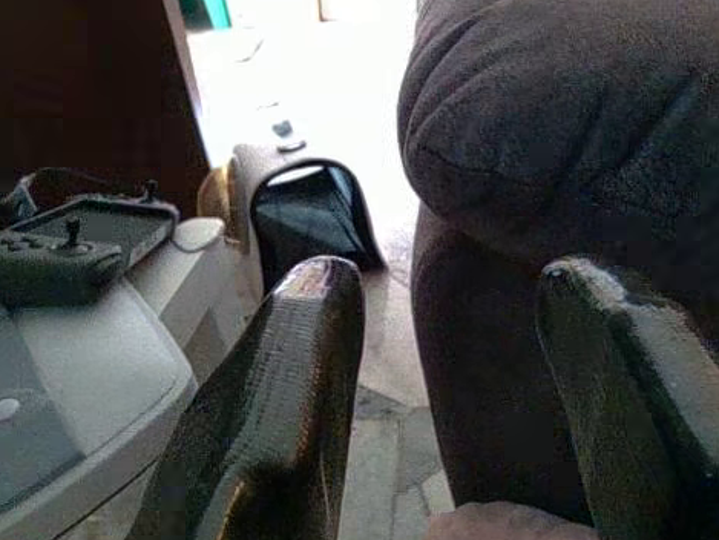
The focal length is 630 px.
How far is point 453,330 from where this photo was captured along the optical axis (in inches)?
12.55

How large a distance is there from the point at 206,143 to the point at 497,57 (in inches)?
33.43

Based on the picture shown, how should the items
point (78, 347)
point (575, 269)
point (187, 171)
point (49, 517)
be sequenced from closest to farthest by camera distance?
point (575, 269) < point (49, 517) < point (78, 347) < point (187, 171)

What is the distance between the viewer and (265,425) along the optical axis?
62mm

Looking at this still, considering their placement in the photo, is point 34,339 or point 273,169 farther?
point 273,169

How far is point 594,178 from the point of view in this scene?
0.723ft

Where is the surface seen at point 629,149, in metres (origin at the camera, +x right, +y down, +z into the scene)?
(0.097, -0.043, 0.215)

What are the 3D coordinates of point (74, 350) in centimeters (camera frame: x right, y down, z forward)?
(-16.7, 4.7, 38.3)

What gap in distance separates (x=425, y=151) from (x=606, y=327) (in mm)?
180

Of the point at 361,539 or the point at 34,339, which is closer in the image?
the point at 34,339

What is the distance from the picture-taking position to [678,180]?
0.21 m

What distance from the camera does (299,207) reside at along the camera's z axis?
3.331ft

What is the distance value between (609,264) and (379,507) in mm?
717

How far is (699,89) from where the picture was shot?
211 mm

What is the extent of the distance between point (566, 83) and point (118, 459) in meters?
0.29

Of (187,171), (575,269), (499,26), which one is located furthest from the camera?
(187,171)

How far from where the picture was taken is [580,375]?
3.42 inches

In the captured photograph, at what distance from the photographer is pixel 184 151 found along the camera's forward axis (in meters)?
1.02

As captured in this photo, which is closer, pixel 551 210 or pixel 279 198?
pixel 551 210

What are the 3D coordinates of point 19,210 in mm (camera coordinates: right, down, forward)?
(-281, -49, 535)

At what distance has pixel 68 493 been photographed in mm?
324

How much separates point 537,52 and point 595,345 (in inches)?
7.18

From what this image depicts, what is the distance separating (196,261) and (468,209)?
1.157ft
